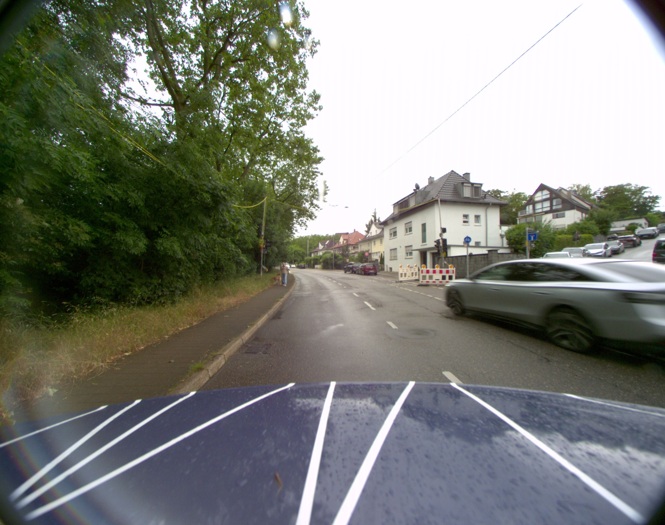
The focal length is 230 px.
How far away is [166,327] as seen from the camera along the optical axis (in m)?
5.14

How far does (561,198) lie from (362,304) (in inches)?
2569

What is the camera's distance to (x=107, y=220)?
4559 mm

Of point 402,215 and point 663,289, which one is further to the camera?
point 402,215

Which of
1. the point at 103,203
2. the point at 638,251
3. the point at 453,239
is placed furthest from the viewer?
the point at 638,251

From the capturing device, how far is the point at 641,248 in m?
28.3

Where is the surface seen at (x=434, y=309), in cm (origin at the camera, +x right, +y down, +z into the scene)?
(356, 156, 823)

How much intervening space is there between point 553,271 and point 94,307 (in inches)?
341

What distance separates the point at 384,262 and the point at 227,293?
33.2 meters

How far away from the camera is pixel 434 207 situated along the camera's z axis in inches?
945

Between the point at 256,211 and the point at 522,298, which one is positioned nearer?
the point at 522,298

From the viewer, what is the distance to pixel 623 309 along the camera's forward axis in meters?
3.04

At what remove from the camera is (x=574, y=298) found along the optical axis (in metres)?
3.66

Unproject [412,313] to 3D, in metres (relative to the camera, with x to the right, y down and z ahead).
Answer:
(2.55, 1.58, 7.58)

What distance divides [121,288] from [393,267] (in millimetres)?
30572

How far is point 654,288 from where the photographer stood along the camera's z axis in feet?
9.41

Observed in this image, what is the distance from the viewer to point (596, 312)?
3.36 metres

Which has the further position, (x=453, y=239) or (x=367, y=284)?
(x=453, y=239)

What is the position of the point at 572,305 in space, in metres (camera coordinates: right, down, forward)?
(3.76, 0.64, 3.67)

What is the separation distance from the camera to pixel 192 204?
6238 millimetres

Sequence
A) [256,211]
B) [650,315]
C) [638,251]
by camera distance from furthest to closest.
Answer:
[638,251], [256,211], [650,315]

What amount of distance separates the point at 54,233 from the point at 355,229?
249 ft

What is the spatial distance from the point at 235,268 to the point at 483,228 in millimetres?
25505
